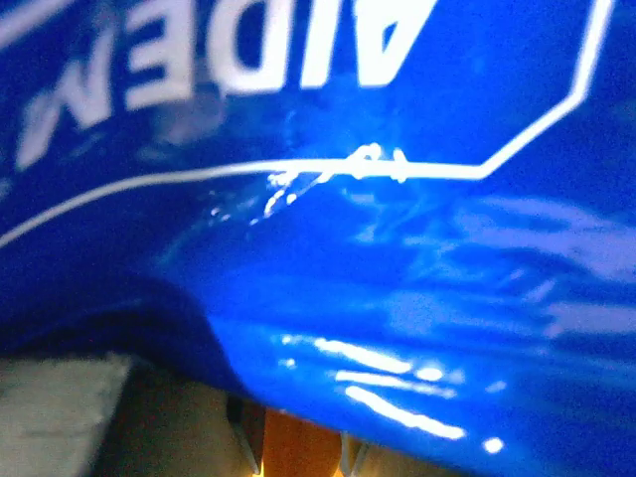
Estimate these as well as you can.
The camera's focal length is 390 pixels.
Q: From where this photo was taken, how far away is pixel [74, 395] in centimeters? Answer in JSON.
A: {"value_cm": 3.1}
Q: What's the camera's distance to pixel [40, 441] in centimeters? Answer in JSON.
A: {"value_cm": 2.9}
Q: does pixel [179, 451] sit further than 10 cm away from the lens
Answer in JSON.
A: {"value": false}
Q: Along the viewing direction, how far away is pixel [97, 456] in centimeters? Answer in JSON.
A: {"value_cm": 3.0}
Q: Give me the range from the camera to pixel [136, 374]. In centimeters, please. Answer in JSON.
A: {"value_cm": 3.7}
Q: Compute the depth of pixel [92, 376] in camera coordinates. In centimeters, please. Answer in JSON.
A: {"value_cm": 3.2}
